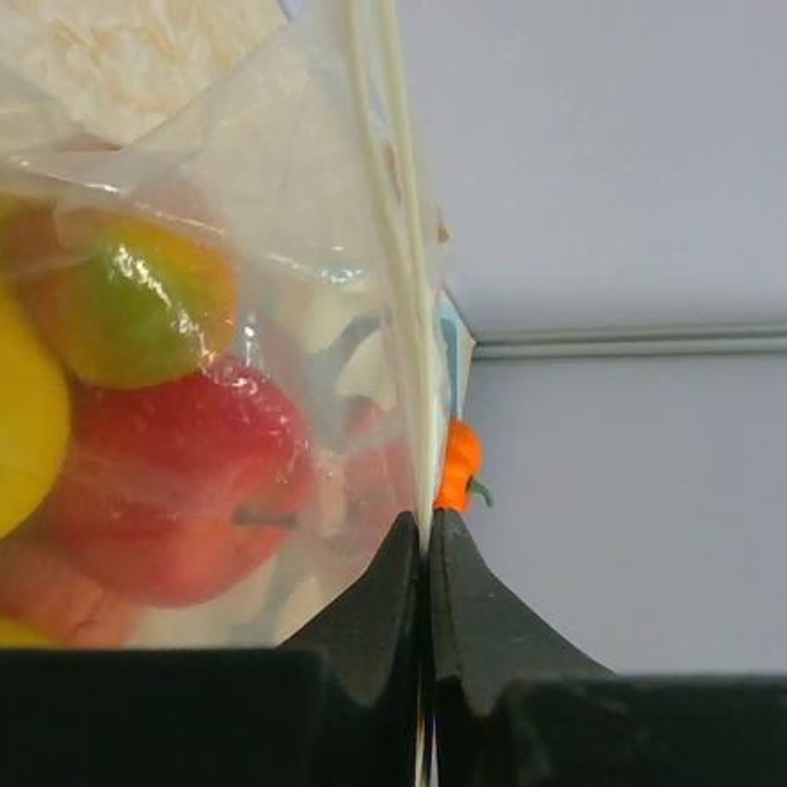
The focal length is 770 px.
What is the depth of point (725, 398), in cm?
85.9
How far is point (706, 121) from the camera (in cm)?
60.5
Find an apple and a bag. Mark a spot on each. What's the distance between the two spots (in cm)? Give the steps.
Apple: pixel (183, 487), depth: about 20.9 cm
Bag: pixel (59, 400), depth: about 20.7 cm
Difference across the image: about 4.1 cm
Depth difference = 20.9 - 20.7 = 0.2 cm
Total distance = sqrt(difference across the image^2 + depth difference^2) = sqrt(4.1^2 + 0.2^2) = 4.1 cm
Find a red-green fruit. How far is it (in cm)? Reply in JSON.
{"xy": [158, 333], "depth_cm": 20.8}
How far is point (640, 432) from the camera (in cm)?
87.7
